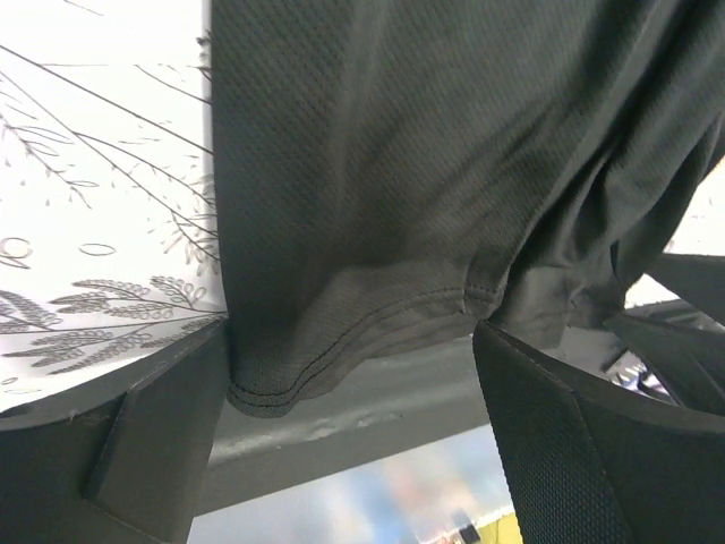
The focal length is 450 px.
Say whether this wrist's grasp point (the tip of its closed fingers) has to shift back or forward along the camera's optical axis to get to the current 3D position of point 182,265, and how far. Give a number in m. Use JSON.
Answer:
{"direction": "back", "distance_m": 0.024}

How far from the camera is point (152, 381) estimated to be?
0.301ft

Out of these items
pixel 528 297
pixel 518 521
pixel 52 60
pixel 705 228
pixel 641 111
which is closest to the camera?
pixel 52 60

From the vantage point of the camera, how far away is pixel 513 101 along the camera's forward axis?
13.5 centimetres

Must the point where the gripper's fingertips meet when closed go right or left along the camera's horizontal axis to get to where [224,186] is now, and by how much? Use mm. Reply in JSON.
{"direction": "left", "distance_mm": 31}

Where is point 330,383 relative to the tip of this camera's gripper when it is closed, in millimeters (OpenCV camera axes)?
(-8, 27, 38)

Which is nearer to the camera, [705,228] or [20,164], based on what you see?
[20,164]

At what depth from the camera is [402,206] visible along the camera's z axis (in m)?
0.145

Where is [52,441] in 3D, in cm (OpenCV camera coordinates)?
(-4.2, 2.3, 6.2)

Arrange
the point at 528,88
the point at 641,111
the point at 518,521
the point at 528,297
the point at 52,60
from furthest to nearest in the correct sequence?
1. the point at 528,297
2. the point at 641,111
3. the point at 528,88
4. the point at 518,521
5. the point at 52,60

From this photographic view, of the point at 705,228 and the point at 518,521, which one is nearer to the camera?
the point at 518,521

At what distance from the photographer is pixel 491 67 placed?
12.4 centimetres

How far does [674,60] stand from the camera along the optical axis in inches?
5.83

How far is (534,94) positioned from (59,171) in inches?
5.16

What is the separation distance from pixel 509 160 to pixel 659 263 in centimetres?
16.4

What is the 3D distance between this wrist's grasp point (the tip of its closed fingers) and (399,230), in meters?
0.037

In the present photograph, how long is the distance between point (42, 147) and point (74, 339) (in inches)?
2.33

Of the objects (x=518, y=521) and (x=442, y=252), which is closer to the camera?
(x=518, y=521)

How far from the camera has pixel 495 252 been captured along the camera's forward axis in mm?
177

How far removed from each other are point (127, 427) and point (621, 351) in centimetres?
40.7

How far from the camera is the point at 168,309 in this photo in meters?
0.134

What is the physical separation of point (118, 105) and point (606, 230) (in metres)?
0.183

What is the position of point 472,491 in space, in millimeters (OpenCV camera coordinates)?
(139, 251, 514)

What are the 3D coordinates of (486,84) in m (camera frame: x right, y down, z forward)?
(0.038, -0.055, 0.127)

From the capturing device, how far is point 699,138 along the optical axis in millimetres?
179

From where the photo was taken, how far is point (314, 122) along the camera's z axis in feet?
0.349

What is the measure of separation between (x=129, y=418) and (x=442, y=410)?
0.241 m
